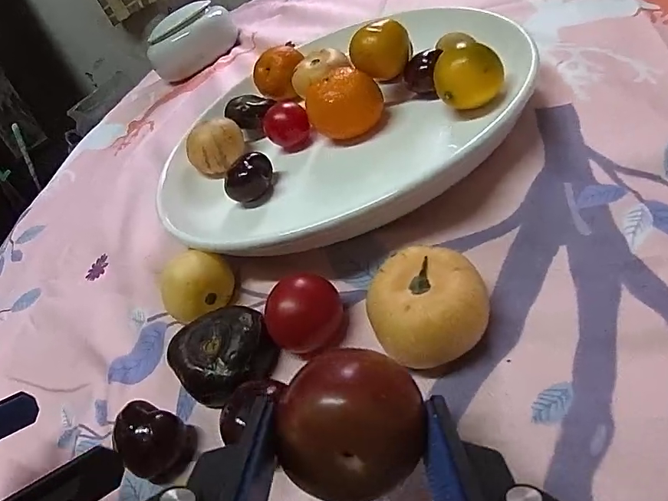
Is the pale yellow fruit at pixel 429,307 narrow enough for a 20 millimetres grip? Yes or no?
no
what move in the camera's directions, left/right, up/down and forward/back, gets the pale yellow fruit at pixel 429,307 to where the white oval plate at pixel 335,192 is? In mm, please. Positive means right and up and forward.
[-35, 59, 100]
